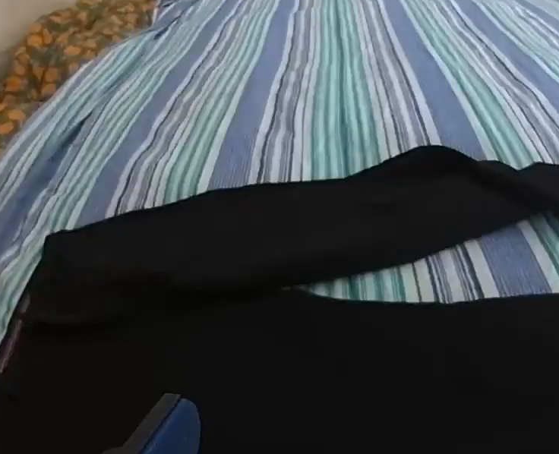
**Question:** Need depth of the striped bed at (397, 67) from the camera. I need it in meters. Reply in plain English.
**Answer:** About 0.819 meters from the camera.

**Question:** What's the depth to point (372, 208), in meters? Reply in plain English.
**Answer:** I'd estimate 0.503 meters.

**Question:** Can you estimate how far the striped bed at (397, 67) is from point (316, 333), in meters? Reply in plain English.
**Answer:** Best guess: 0.607 meters.

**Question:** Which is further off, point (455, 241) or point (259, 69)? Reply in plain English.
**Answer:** My answer is point (259, 69).

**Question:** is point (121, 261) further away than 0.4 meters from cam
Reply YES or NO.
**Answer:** YES

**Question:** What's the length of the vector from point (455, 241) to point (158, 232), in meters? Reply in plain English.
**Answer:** approx 0.343 meters

